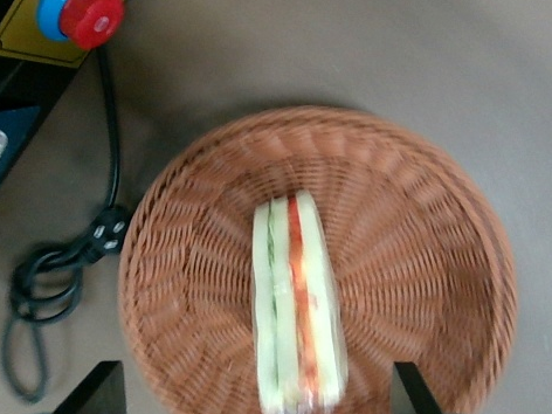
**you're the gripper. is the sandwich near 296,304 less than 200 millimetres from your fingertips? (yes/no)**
yes

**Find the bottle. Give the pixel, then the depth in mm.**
can't see any bottle

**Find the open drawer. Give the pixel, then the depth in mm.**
no open drawer in view

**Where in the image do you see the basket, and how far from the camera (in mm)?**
422,253, 361 millimetres

